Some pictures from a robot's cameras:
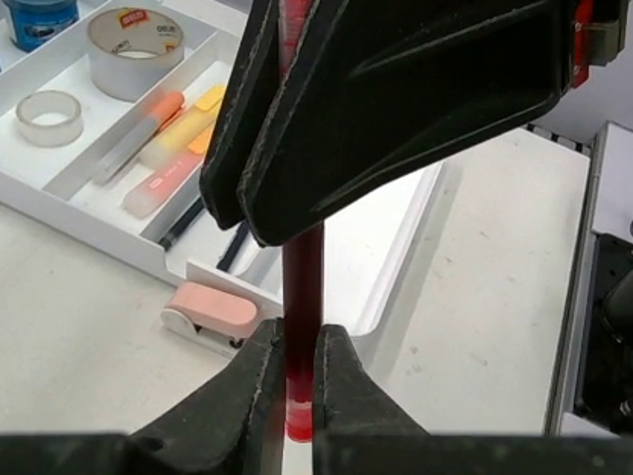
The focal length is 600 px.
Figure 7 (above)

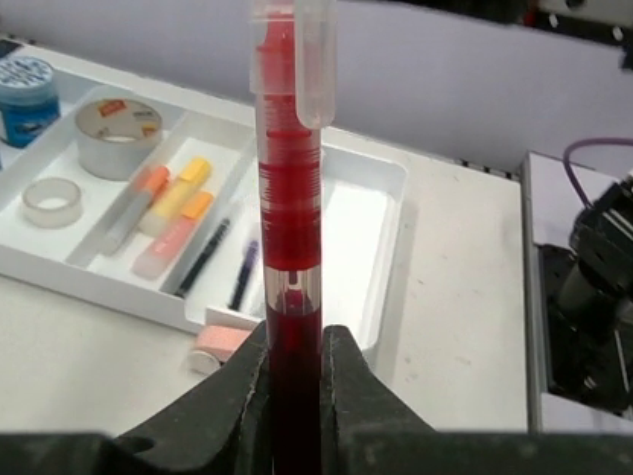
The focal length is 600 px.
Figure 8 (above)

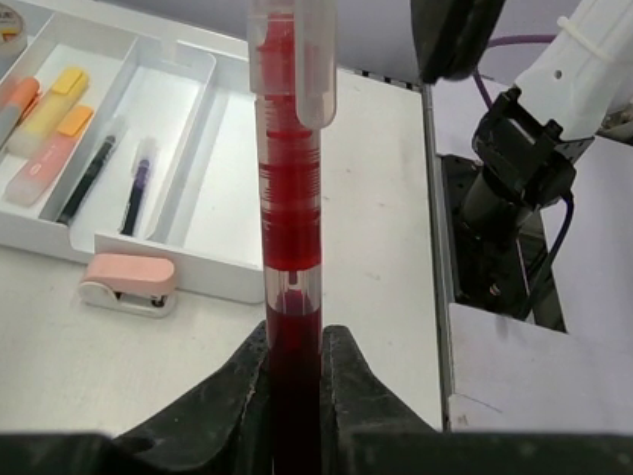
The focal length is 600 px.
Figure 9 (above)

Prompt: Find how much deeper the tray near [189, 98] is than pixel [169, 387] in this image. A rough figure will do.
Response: 0.21 metres.

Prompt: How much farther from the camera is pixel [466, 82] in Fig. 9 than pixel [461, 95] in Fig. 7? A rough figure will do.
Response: 0.64 metres.

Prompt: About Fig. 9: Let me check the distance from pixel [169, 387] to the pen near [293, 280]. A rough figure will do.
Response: 0.33 metres.

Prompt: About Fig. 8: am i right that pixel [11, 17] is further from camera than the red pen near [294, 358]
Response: Yes.

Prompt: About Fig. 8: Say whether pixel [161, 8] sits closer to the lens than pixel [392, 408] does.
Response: No.

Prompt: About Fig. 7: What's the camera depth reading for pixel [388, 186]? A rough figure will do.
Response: 0.55 metres.

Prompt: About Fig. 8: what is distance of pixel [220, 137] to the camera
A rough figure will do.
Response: 0.68 metres.

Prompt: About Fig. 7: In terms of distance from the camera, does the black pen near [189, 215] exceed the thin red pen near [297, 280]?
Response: Yes.

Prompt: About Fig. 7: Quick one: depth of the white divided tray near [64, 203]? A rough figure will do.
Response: 0.42 metres.

